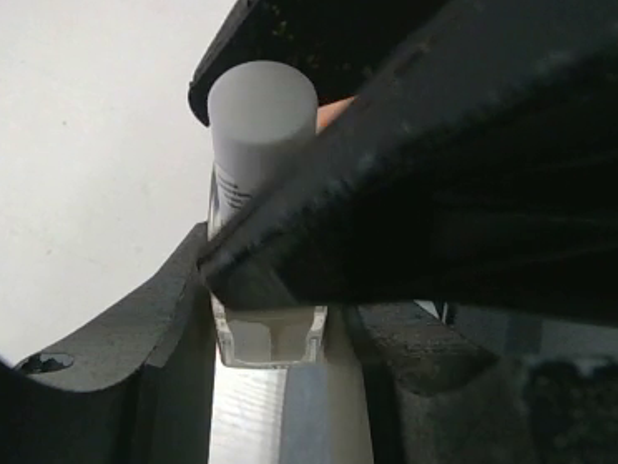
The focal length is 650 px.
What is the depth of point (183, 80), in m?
0.50
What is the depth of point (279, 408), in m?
0.39
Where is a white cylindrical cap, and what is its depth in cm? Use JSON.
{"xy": [261, 102], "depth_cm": 9.7}
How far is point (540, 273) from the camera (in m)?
0.07
